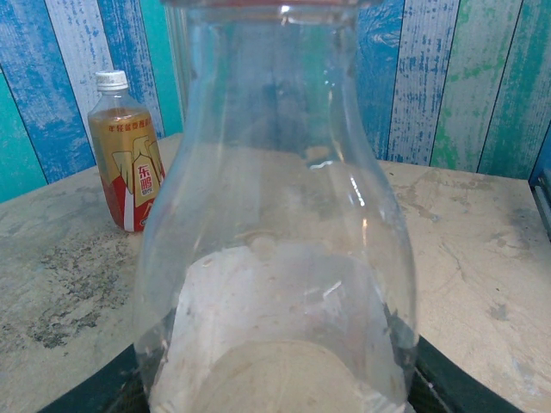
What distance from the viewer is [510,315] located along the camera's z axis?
0.933 feet

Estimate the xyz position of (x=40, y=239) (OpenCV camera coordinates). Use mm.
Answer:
(-289, 40, 407)

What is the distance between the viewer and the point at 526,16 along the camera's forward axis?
18.90 inches

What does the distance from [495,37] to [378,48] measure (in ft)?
0.58

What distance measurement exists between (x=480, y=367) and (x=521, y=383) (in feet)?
0.08

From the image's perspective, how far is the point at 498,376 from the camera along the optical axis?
0.773 ft

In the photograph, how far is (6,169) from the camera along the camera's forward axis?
511 mm

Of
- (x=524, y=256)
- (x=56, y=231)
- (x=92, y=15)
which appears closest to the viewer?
(x=524, y=256)

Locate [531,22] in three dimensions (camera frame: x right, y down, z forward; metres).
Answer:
(0.368, -0.266, 0.481)

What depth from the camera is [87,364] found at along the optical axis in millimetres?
252

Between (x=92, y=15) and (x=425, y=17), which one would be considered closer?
(x=425, y=17)

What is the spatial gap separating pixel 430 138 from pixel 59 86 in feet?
2.15

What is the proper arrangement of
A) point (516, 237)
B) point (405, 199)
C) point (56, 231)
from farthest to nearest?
1. point (405, 199)
2. point (56, 231)
3. point (516, 237)

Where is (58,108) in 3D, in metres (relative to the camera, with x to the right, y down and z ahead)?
(-0.371, -0.166, 0.564)

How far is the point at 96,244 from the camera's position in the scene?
0.39m

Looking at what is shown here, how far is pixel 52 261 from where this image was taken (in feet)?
1.21

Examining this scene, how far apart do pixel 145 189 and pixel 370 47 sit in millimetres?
460

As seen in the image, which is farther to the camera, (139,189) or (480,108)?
(480,108)

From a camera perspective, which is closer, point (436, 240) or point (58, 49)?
point (436, 240)

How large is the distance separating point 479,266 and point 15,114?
26.14 inches

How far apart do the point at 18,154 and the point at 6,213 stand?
110mm

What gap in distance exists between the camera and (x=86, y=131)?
615 millimetres

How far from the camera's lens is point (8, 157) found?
51.0 cm
